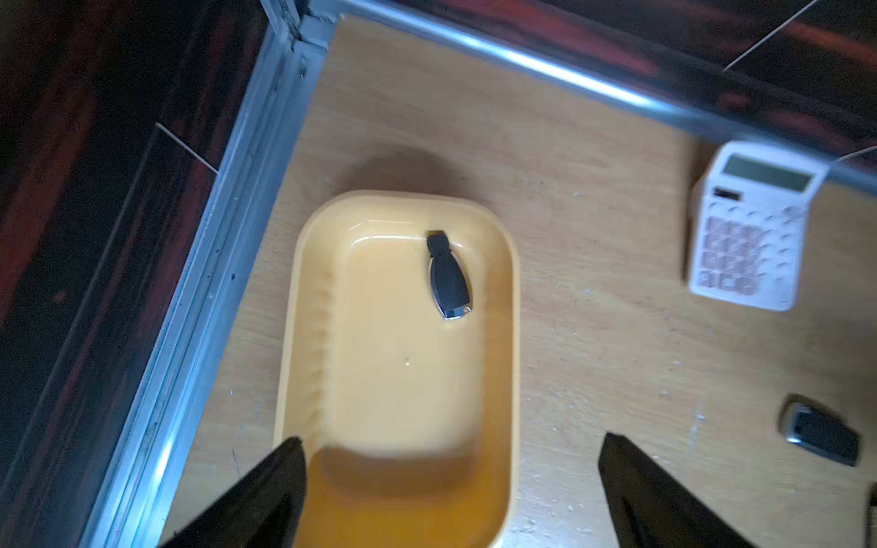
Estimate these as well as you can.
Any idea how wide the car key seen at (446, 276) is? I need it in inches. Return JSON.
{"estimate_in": 1.2}

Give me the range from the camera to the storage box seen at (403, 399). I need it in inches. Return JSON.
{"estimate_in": 10.8}

